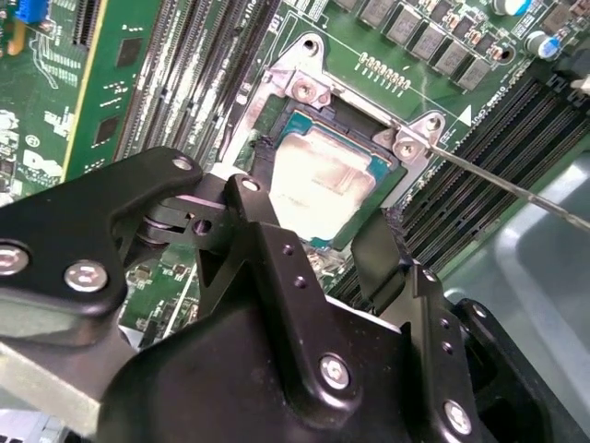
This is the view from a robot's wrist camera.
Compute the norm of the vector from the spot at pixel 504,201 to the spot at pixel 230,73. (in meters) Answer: 0.128 m
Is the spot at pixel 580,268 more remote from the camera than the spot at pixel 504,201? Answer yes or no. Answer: no
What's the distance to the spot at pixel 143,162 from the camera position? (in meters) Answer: 0.094 m
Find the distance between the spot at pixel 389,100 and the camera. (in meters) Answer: 0.138 m
